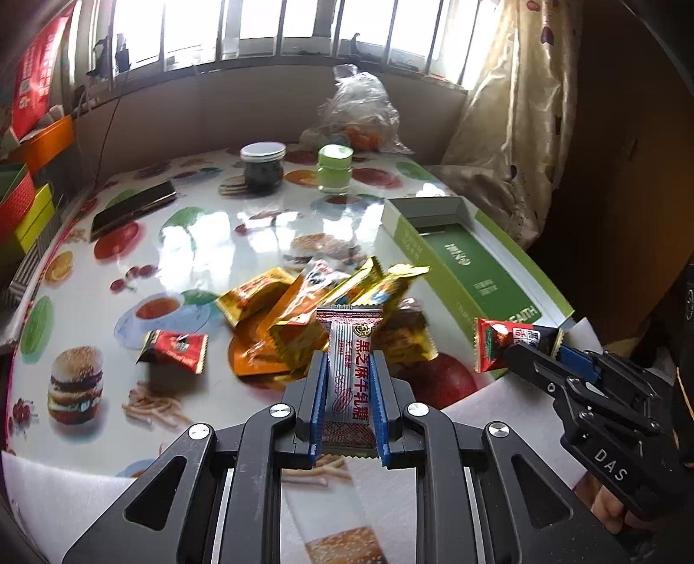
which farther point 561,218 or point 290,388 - point 561,218
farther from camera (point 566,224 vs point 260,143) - point 566,224
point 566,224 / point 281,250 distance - 36 inches
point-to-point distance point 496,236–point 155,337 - 16 inches
